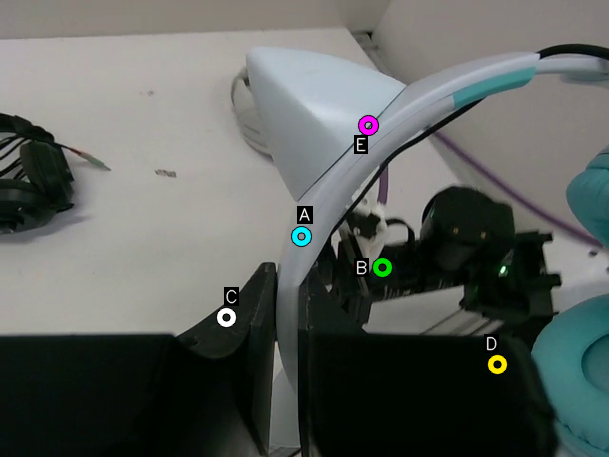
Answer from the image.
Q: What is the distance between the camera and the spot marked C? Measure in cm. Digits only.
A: 9.3
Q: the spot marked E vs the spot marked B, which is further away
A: spot marked B
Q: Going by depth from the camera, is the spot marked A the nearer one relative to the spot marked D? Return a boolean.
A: false
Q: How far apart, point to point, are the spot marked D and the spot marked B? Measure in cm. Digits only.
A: 32.5
